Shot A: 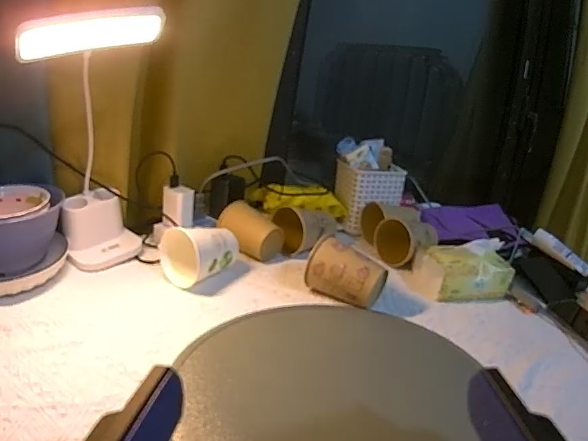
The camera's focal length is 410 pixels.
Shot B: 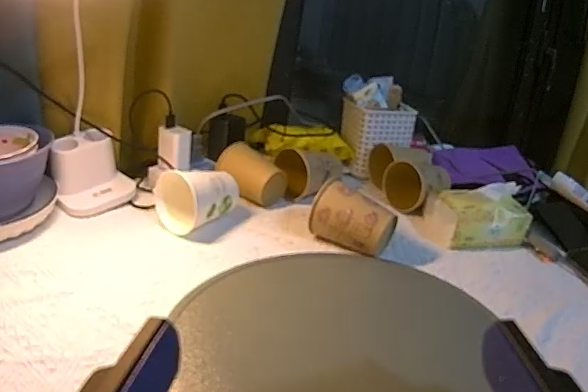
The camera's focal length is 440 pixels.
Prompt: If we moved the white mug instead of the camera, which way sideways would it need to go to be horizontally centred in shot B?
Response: right

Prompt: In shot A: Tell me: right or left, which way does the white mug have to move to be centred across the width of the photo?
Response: right

